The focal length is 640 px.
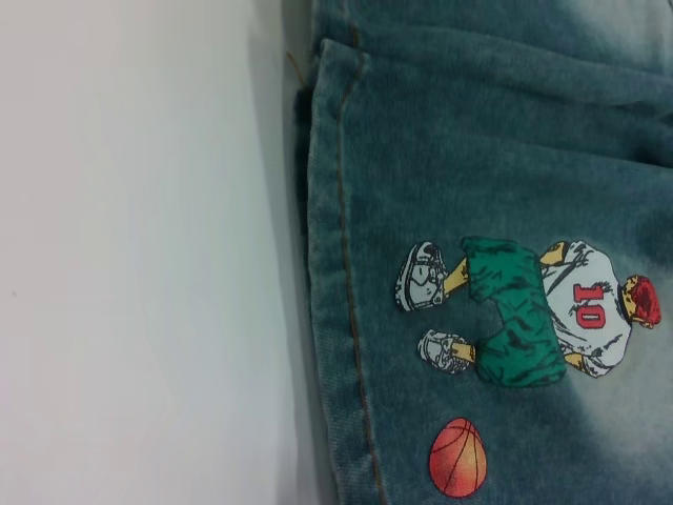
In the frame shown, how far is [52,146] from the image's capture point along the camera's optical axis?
6.49 inches

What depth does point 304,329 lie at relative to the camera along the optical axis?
7.95 inches

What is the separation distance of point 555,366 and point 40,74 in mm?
203

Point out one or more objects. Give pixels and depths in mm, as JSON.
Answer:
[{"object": "hem", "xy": [337, 264], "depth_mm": 208}]

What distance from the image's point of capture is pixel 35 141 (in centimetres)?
16.3

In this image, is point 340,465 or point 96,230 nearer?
point 96,230

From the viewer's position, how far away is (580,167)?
0.876ft

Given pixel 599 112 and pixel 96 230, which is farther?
pixel 599 112

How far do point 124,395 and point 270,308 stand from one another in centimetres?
4.9

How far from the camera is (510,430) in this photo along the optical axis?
24.5 centimetres

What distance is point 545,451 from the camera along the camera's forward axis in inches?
10.00

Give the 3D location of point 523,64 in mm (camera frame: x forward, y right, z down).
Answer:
(243, 73, -72)

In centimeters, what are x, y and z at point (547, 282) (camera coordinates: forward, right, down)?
(27.0, 9.1, 1.1)

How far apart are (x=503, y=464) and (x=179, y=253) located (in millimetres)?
146

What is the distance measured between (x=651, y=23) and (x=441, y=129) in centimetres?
18.3

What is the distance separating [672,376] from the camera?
1.027ft

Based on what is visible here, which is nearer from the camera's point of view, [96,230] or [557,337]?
[96,230]

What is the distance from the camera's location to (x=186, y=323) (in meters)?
0.180
